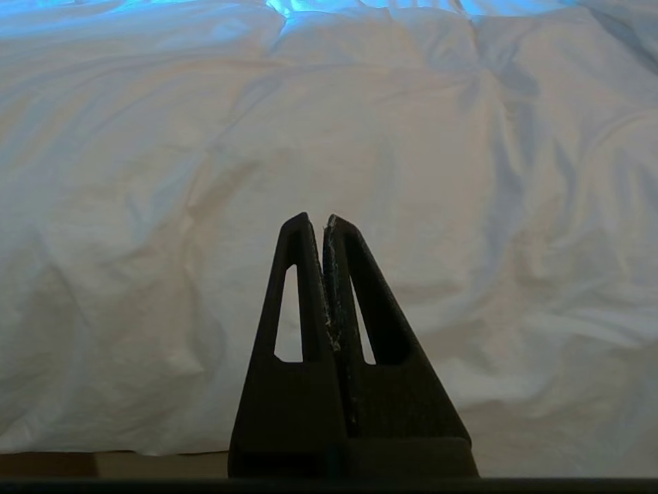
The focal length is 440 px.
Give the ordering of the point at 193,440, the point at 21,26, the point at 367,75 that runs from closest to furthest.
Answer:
the point at 193,440, the point at 367,75, the point at 21,26

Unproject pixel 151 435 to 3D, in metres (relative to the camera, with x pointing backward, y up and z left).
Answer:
(-0.487, -0.215, 0.202)

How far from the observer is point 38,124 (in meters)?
0.455

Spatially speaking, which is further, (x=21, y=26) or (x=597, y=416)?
(x=21, y=26)

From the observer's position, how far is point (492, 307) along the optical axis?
1.369 feet

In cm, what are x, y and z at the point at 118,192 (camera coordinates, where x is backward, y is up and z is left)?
(-42.1, 5.4, 20.8)

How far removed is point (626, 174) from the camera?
0.452m

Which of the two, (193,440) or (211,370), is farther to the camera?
(193,440)

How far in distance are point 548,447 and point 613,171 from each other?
0.273m

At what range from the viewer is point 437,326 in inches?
16.23

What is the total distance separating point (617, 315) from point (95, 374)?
1.636ft

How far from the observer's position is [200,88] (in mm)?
511

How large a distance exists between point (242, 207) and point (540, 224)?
0.921 ft

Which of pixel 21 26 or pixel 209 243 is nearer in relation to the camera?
pixel 209 243

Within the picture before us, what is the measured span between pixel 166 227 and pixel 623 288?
1.384 ft

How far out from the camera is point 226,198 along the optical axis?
0.429 m

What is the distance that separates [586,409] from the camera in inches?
16.69

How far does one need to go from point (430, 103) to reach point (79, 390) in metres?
0.482

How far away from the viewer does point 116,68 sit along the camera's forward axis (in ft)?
1.720

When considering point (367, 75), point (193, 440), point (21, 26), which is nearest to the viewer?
point (193, 440)

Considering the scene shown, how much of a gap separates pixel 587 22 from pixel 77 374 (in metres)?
0.841

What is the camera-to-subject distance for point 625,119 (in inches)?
19.46

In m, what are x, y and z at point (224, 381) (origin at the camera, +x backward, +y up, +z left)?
(-0.437, -0.135, 0.105)
